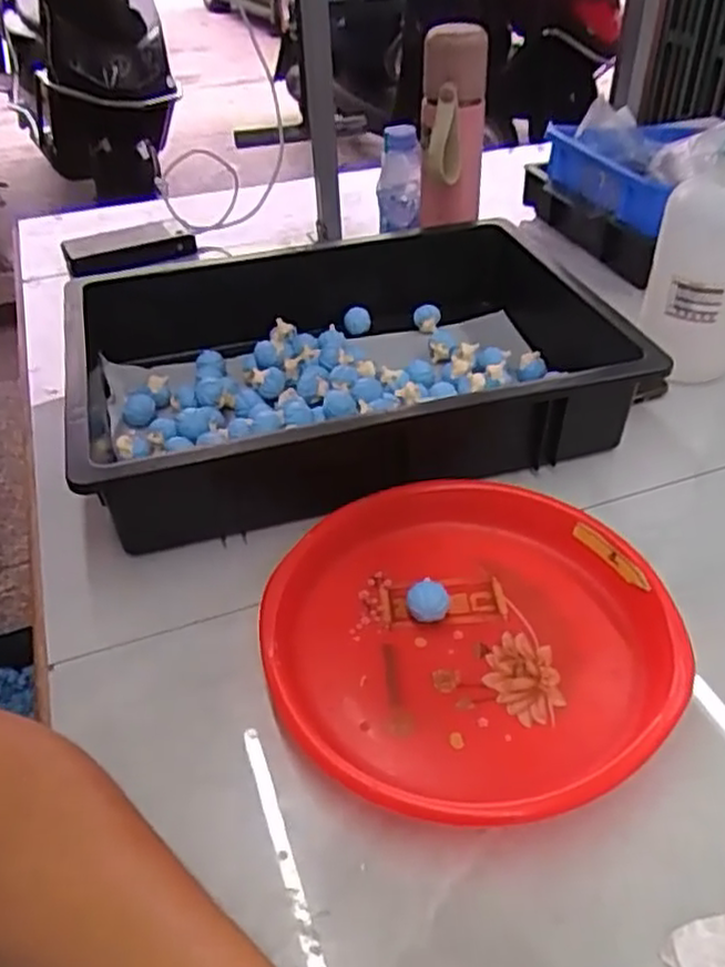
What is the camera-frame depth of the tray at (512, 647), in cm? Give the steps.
Edge pixels: (259, 650), (692, 650)
Physical size across the view ≈ 27.9 cm
Size in pixels = 692 − 259 = 433 px
Focal length ≈ 750 px
Depth = focal length × physical size ÷ size in pixels = 750 × 27.9 ÷ 433 = 48.3 cm
